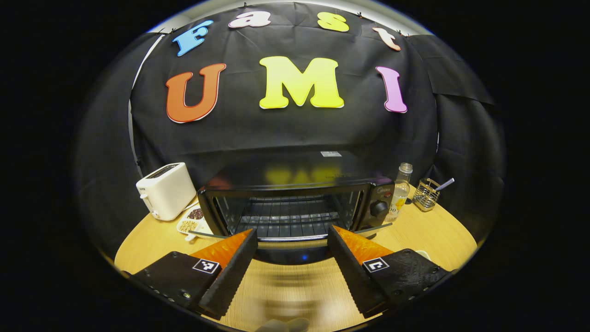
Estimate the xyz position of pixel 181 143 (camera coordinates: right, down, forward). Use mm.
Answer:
(-443, -123, 462)

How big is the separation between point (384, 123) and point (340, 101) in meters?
0.228

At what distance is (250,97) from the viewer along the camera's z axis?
46.0cm

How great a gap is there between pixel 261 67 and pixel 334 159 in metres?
0.493

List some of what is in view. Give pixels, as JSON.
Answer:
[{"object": "round light-wood table", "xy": [151, 240]}, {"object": "glass drop-down door", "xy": [295, 252]}, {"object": "straw-like stick", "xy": [445, 184]}]

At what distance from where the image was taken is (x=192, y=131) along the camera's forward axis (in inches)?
17.96

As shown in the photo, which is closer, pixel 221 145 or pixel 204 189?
pixel 204 189

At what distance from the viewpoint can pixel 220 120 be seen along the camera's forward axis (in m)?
0.467

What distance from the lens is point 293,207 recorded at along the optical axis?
0.358 metres

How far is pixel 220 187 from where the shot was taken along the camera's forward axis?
0.201 m

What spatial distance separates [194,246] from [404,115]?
0.976 metres

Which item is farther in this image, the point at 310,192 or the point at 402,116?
the point at 402,116

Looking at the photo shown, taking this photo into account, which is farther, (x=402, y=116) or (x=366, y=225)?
(x=402, y=116)

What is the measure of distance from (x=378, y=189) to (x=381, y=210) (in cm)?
4.6

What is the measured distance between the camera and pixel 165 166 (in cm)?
39.3

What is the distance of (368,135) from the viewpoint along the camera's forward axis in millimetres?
541

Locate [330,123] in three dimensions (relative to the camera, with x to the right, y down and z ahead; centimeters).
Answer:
(14.7, -20.2, 51.7)

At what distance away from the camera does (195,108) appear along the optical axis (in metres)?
0.430
